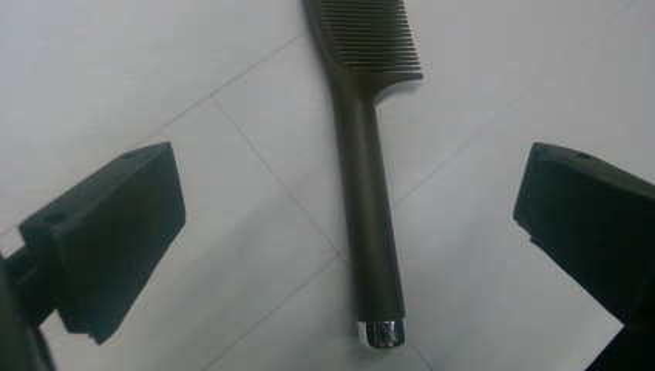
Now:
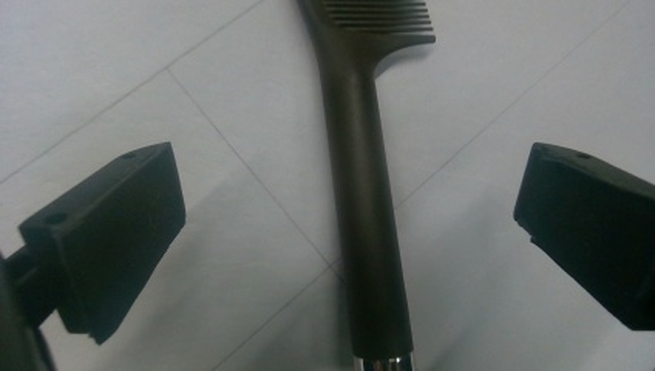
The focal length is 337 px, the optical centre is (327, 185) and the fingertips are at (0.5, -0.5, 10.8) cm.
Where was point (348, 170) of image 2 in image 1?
[354, 175]
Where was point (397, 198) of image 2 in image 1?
[393, 200]
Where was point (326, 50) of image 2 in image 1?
[337, 83]
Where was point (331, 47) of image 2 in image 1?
[341, 81]
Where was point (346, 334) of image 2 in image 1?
[352, 307]
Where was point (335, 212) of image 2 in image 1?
[343, 209]
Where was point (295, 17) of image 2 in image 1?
[313, 57]
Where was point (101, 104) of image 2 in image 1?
[160, 122]
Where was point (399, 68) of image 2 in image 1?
[394, 98]
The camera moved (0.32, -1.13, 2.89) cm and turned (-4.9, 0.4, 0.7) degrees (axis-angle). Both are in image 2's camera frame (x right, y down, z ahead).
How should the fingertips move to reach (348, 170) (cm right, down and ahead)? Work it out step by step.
In image 1: (354, 175)
Lens distortion: small
Corrected for the turn = (354, 175) rotated by (4.9, -0.4, -0.7) degrees = (351, 146)
Parallax in y = 146 - 170 = -24 px
Pixels from centre = 146 - 185 = -39 px
Depth = (focal length * move down - pixels from centre * move ahead) / parallax = (337 * (-1.13) - (-39) * 2.89) / (-24) = (-380.81 - (-112.71)) / (-24) = -268.1 / (-24) = 11.2 cm
Right of the camera = (x - centre x) * depth / focal length = (348 - 327) * 11.2 / 337 = 0.7 cm
Down from the camera = (y - centre y) * depth / focal length = (170 - 185) * 11.2 / 337 = -0.5 cm
From the fingertips = (right, down, depth) - fingertips = (0.7, -0.5, 11.2) - (0.5, -0.5, 10.8) = (0.2, 0.0, 0.4) cm
Between the fingers? yes
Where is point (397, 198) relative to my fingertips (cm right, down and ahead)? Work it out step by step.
In image 1: (393, 200)
Lens distortion: small
Corrected for the turn = (393, 200) rotated by (4.9, -0.4, -0.7) degrees = (391, 170)
Parallax in y = 170 - 198 = -28 px
Pixels from centre = 170 - 185 = -15 px
Depth = (focal length * move down - pixels from centre * move ahead) / parallax = (337 * (-1.13) - (-15) * 2.89) / (-28) = (-380.81 - (-43.35)) / (-28) = -337.46 / (-28) = 12.1 cm
Right of the camera = (x - centre x) * depth / focal length = (397 - 327) * 12.1 / 337 = 2.5 cm
Down from the camera = (y - centre y) * depth / focal length = (198 - 185) * 12.1 / 337 = 0.5 cm
From the fingertips = (right, down, depth) - fingertips = (2.5, 0.5, 12.1) - (0.5, -0.5, 10.8) = (2.0, 1.0, 1.3) cm
Between the fingers? maybe
